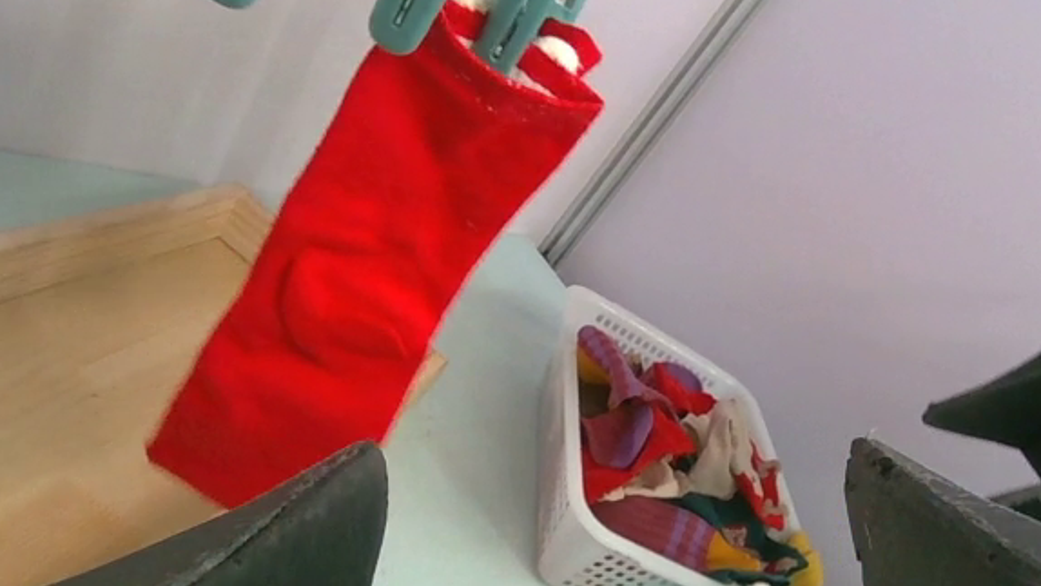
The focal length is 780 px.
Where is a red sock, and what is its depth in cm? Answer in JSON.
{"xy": [447, 142], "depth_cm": 25.6}
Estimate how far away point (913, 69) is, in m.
0.854
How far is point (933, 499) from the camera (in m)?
0.109
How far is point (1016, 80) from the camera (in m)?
0.798
